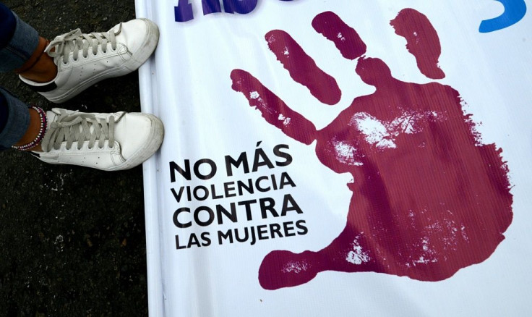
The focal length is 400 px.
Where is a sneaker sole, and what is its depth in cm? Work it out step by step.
Location: (116, 70)
Endpoints: (53, 102), (157, 38)
Apparent size = √((157 − 53)² + (102 − 38)²) = 122 px
Actual size ≈ 23.5 cm
Distance from the camera = focal length × actual size ÷ apparent size = 400 × 23.5 ÷ 122 = 77.0 cm
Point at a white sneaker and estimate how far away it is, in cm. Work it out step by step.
Location: (95, 58)
Endpoints: (30, 87), (157, 29)
Apparent size = √((157 − 30)² + (87 − 29)²) = 140 px
Actual size ≈ 26.4 cm
Distance from the camera = focal length × actual size ÷ apparent size = 400 × 26.4 ÷ 140 = 75.4 cm
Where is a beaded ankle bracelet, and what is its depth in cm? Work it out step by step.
Location: (39, 134)
Endpoints: (25, 150), (45, 112)
Apparent size = √((45 − 25)² + (150 − 112)²) = 43 px
Actual size ≈ 7.2 cm
Distance from the camera = focal length × actual size ÷ apparent size = 400 × 7.2 ÷ 43 = 67.0 cm
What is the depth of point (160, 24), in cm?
80.2
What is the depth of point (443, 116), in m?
0.669
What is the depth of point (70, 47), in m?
0.761
